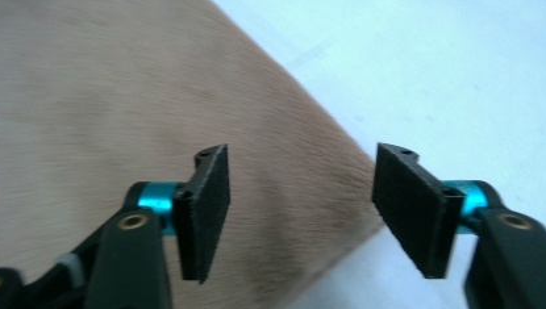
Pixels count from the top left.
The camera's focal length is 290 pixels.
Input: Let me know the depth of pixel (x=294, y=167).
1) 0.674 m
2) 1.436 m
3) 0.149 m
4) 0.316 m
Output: 3
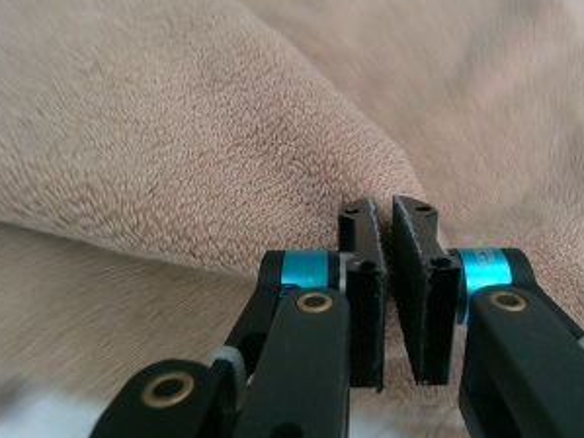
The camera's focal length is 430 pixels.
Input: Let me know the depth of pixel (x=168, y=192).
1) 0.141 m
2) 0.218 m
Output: 1
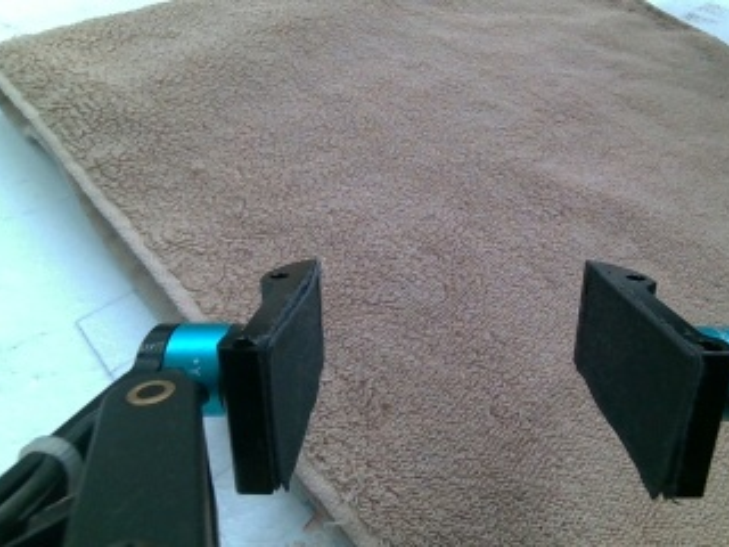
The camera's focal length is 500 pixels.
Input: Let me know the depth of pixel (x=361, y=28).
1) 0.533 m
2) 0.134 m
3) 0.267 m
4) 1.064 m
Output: 3
